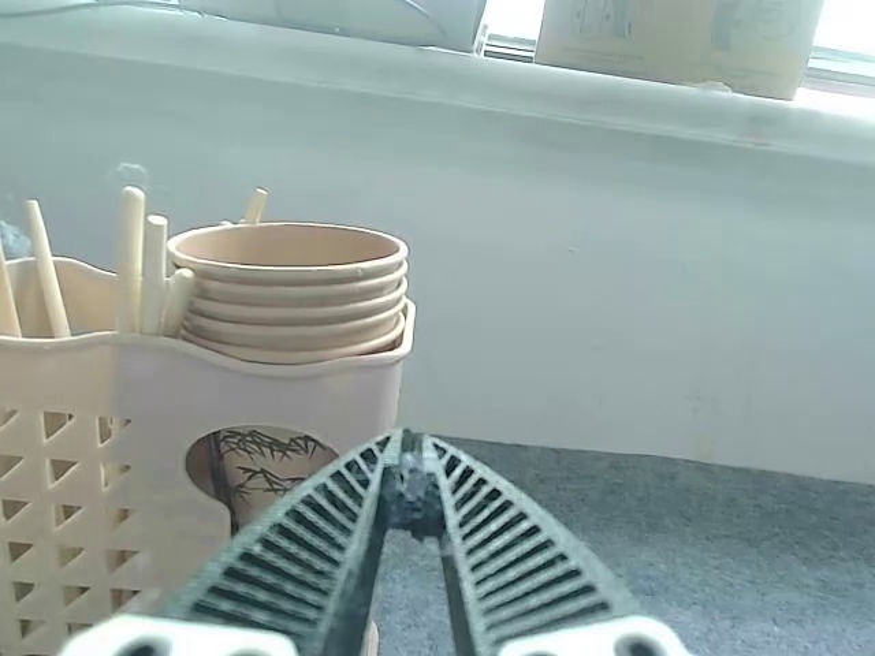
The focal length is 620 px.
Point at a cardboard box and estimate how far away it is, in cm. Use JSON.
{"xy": [670, 34], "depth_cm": 40.6}
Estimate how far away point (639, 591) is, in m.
0.335
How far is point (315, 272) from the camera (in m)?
0.167
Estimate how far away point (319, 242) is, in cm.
23.0
